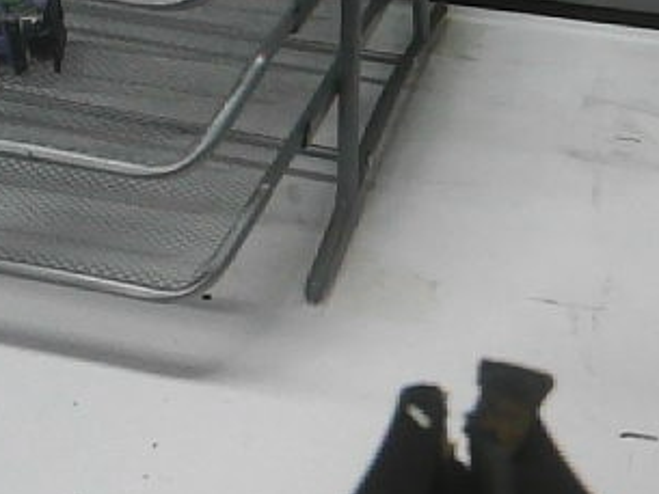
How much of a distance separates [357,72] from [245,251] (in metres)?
0.101

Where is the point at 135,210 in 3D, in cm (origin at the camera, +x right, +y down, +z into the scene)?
(-9.5, -1.9, 53.8)

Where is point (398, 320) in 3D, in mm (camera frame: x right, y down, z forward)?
(31, 33, 480)

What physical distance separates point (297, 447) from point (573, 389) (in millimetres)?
118

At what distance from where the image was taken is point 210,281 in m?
0.430

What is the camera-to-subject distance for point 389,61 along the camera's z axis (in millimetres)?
615

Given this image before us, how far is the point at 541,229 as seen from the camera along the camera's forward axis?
52.5 centimetres

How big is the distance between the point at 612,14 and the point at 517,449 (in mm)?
632

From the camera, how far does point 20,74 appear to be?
1.503 feet

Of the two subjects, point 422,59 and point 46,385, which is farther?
point 422,59

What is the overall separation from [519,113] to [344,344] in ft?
0.676

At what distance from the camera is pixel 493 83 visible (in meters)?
0.626

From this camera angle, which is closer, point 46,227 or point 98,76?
point 46,227

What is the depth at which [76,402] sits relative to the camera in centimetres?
44.8

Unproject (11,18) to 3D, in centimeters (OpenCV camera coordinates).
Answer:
(-12.7, -9.3, 44.3)

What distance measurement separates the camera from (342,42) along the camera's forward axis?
1.586 feet

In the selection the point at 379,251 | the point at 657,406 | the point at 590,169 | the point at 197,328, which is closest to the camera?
the point at 657,406

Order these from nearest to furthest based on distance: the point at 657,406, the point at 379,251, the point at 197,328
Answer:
the point at 657,406 → the point at 197,328 → the point at 379,251

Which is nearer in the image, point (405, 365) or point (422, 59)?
point (405, 365)

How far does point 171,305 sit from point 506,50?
28.7 centimetres

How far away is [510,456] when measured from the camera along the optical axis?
9.4 centimetres

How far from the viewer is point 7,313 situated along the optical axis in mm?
489

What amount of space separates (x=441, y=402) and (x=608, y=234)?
0.434m
